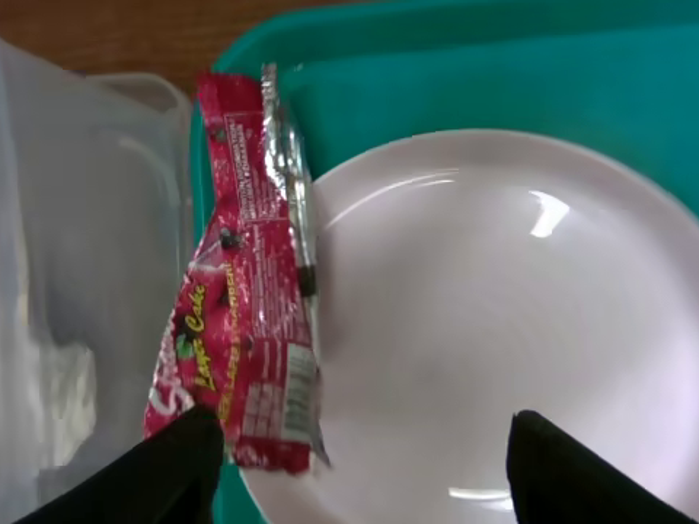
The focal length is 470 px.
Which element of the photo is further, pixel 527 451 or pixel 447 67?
pixel 447 67

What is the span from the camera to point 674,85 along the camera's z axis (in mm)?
157

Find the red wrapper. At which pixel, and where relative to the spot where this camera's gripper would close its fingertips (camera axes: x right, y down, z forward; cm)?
(242, 277), offset (-4.0, -2.9, 7.2)

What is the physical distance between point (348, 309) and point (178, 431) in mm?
115

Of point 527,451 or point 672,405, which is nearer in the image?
point 527,451

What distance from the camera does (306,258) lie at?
0.167 metres

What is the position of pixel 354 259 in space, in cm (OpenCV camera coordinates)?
(0.2, -0.1, 18.6)

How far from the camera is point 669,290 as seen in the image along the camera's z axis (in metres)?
0.153

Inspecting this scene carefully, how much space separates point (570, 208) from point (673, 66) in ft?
0.196

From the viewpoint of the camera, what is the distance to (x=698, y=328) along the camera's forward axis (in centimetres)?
14.9

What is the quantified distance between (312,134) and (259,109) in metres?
0.038

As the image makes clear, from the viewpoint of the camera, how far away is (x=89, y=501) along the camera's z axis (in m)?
0.059

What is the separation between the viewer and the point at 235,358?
0.170 m

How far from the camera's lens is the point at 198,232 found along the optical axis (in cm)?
19.7

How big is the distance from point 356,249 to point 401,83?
0.219 feet

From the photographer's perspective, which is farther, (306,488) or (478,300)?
(306,488)

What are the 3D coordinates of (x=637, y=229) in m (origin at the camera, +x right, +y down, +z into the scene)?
(0.096, -0.011, 0.153)

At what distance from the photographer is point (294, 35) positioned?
0.181 metres

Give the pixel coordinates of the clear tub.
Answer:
(73, 219)

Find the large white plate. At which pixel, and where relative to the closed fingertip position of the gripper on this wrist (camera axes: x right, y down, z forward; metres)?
(526, 320), offset (0.064, -0.012, 0.080)
